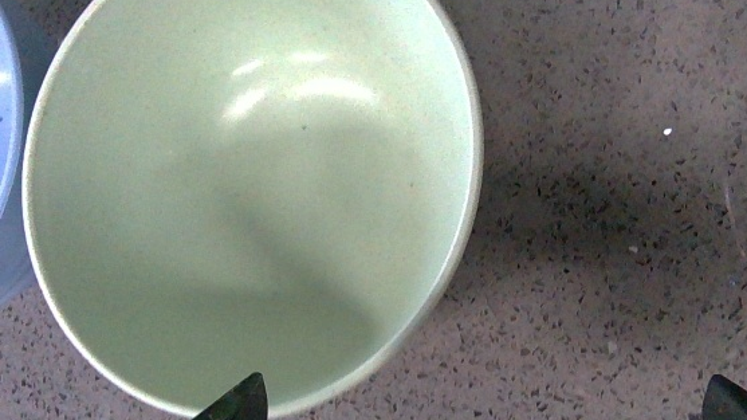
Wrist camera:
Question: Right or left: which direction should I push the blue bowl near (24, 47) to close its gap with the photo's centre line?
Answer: right

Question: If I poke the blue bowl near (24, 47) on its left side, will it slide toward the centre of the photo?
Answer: yes

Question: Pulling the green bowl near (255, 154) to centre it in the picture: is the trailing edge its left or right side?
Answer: left

